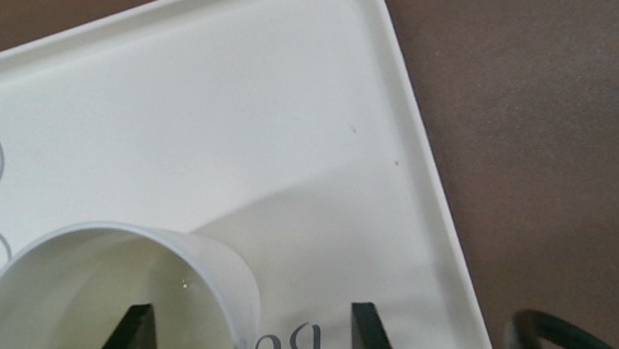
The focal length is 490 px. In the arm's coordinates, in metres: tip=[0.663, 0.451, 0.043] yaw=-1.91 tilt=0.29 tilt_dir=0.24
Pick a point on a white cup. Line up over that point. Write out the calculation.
White cup: pixel (54, 306)
Going straight down, the gripper lands at: (251, 322)
Error right in the image ≈ -0.067 m
Error up in the image ≈ 0.005 m
Image right, in the arm's axes = (cos(yaw), sin(yaw)) = (cos(-1.91), sin(-1.91)) = (-0.333, -0.943)
Image up, in the arm's axes = (-sin(yaw), cos(yaw)) = (0.943, -0.333)
Move = error right × image right + error up × image up = -0.067 × (-0.333, -0.943) + 0.005 × (0.943, -0.333) = (0.027, 0.062) m
Goal = tip + move = (0.663, 0.451) + (0.027, 0.062) = (0.690, 0.513) m
Length of the move = √(0.027² + 0.062²) = 0.068 m
Lined up already (within 0.02 m)? 0.068 ≥ 0.02, so no
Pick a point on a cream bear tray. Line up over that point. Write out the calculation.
Cream bear tray: pixel (237, 110)
Going straight down, the gripper lands at: (251, 322)
Error right in the image ≈ -0.014 m
Error up in the image ≈ 0.080 m
Image right, in the arm's axes = (cos(yaw), sin(yaw)) = (cos(-1.91), sin(-1.91)) = (-0.333, -0.943)
Image up, in the arm's axes = (-sin(yaw), cos(yaw)) = (0.943, -0.333)
Move = error right × image right + error up × image up = -0.014 × (-0.333, -0.943) + 0.080 × (0.943, -0.333) = (0.080, -0.013) m
Goal = tip + move = (0.663, 0.451) + (0.080, -0.013) = (0.743, 0.438) m
Length of the move = √(0.080² + (-0.013)²) = 0.081 m
Lined up already (within 0.02 m)? 0.081 ≥ 0.02, so no
